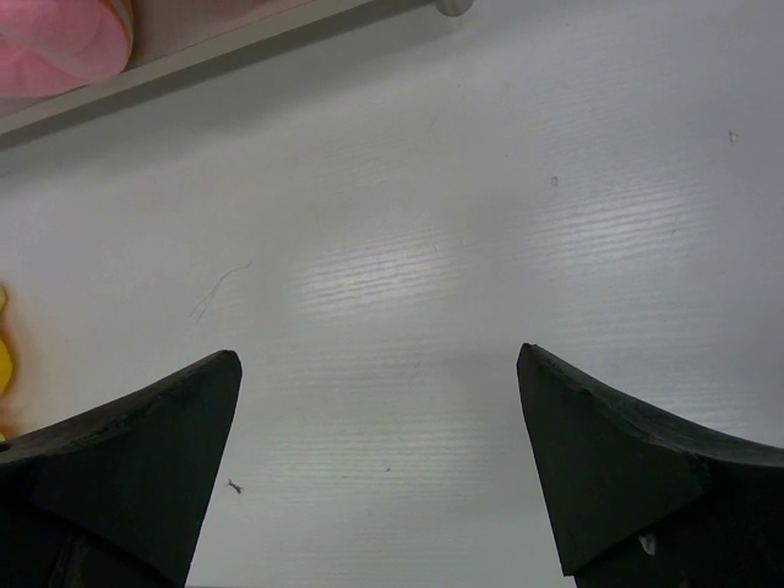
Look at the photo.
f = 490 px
What's the approach distance from the fingertips to the pink toy at <61, 38> (m)? Just the number.
Answer: 0.16
how much left or right till im lined up with the pink toy at <61, 38>
I need it in m.
Answer: left: 0.15
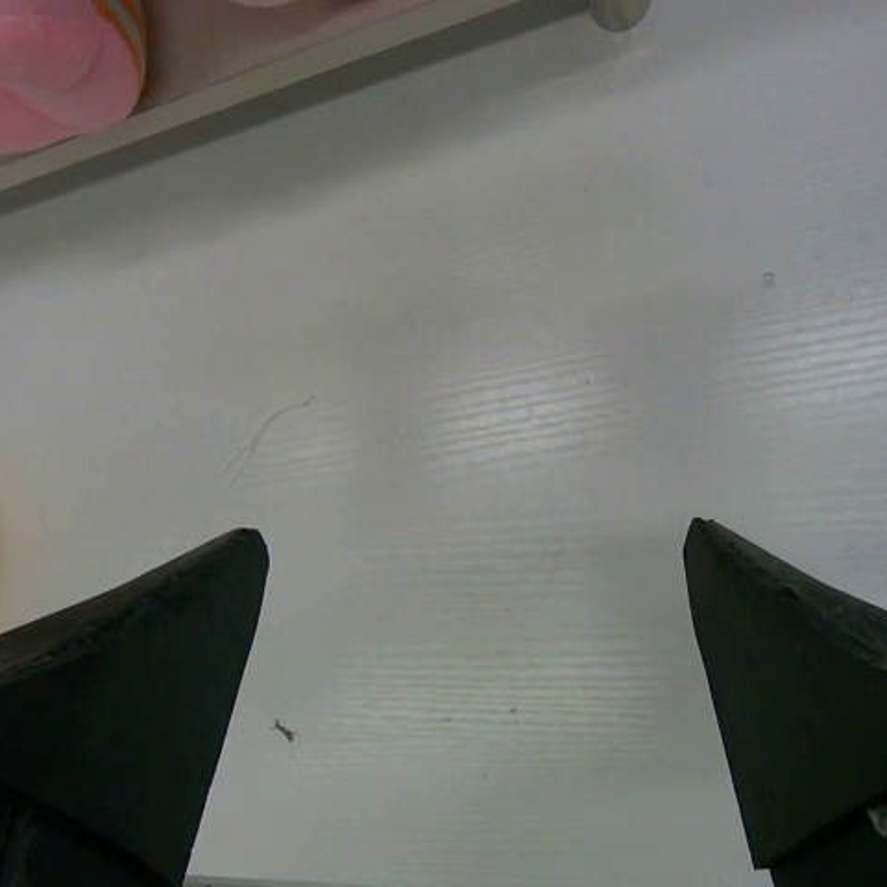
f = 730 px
What's the approach distance from the fingertips to the pink toy at <15, 76> (m)? Just the number.
Answer: 0.16
how much left or right till im lined up with the pink toy at <15, 76>
I need it in m.
Answer: left: 0.15
